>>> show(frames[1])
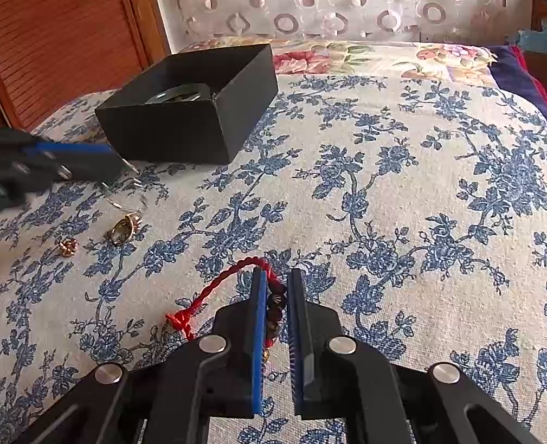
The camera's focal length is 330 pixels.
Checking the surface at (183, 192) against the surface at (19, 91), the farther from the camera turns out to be the surface at (19, 91).
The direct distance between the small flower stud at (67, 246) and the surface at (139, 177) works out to 8.7 centimeters.
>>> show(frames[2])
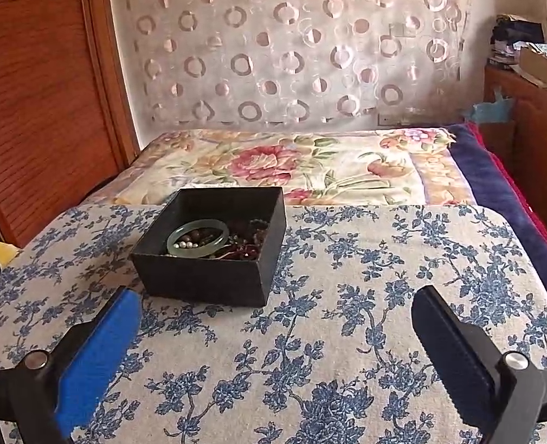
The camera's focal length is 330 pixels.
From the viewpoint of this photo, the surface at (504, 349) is 21.5 centimeters away.
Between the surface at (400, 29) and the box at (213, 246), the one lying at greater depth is the surface at (400, 29).
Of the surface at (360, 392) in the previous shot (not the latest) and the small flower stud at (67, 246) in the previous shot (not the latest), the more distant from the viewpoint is the small flower stud at (67, 246) in the previous shot (not the latest).
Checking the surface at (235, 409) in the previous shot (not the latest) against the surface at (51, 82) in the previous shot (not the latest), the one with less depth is the surface at (235, 409) in the previous shot (not the latest).
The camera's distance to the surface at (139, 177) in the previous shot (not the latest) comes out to 26.8 centimeters.
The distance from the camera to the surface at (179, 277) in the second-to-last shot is 18.8 centimeters.
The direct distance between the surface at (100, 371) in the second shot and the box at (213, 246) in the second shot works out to 26.6 centimeters.
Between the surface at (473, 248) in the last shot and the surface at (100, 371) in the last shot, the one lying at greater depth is the surface at (473, 248) in the last shot.
